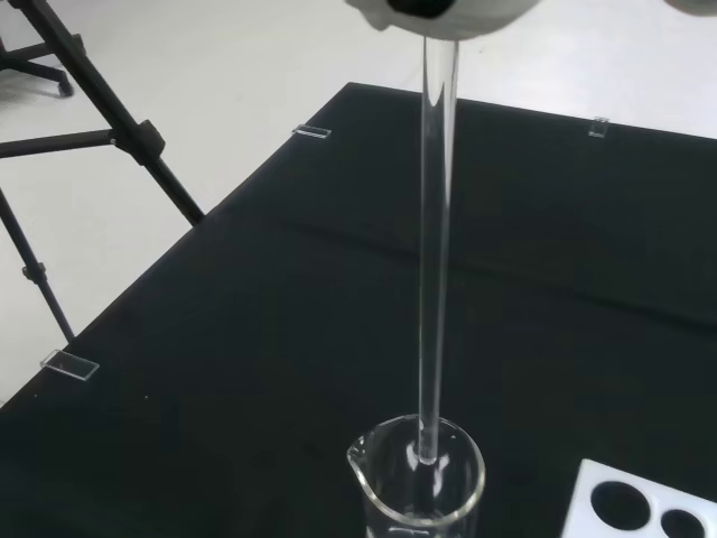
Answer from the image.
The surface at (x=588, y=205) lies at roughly 71.3 centimetres from the camera.
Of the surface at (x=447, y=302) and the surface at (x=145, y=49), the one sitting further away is the surface at (x=145, y=49).
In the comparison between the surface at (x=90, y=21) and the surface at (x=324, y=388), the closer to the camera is the surface at (x=324, y=388).
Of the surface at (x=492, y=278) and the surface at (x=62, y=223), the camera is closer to the surface at (x=492, y=278).
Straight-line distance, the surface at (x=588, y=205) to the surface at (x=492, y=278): 16.1 centimetres.
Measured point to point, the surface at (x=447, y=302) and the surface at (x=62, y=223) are 158.4 centimetres apart.
